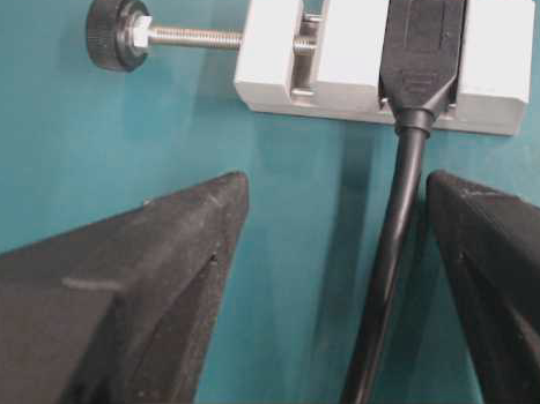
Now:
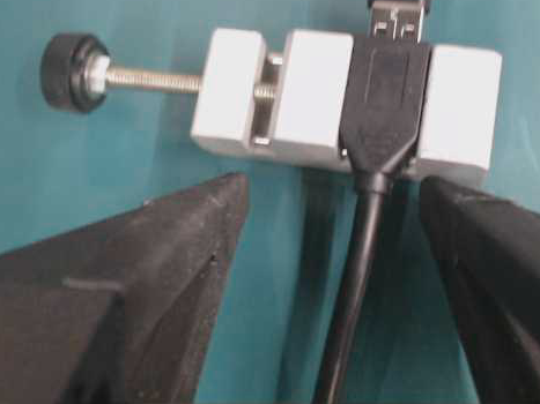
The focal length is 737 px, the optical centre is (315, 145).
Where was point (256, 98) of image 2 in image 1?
[295, 50]
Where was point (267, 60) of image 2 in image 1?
[305, 18]
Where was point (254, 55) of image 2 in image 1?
[293, 10]
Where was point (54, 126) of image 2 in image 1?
[98, 85]
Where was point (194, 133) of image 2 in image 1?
[237, 81]
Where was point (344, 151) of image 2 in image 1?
[383, 98]
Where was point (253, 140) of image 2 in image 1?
[293, 91]
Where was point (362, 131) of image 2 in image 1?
[402, 72]
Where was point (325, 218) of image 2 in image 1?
[363, 167]
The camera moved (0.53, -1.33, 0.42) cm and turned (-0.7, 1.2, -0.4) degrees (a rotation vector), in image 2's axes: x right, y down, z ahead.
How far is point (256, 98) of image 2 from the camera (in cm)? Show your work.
Match in image 1: (295, 50)
Lens distortion: small
Corrected for the turn = (295, 50) rotated by (0.7, -1.2, 0.4) degrees = (280, 41)
Parallax in y = 41 - 98 = -57 px
Pixels from centre = 41 - 145 = -104 px
Depth = (focal length * move down - pixels from centre * move ahead) / parallax = (737 * (-1.33) - (-104) * 0.42) / (-57) = (-980.21 - (-43.68)) / (-57) = -936.53 / (-57) = 16.4 cm
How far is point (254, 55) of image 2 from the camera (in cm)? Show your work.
Match in image 1: (293, 10)
Lens distortion: small
Corrected for the turn = (293, 10) rotated by (0.7, -1.2, 0.4) degrees = (278, 0)
Parallax in y = 0 - 55 = -55 px
Pixels from centre = 0 - 145 = -145 px
Depth = (focal length * move down - pixels from centre * move ahead) / parallax = (737 * (-1.33) - (-145) * 0.42) / (-55) = (-980.21 - (-60.9)) / (-55) = -919.31 / (-55) = 16.7 cm
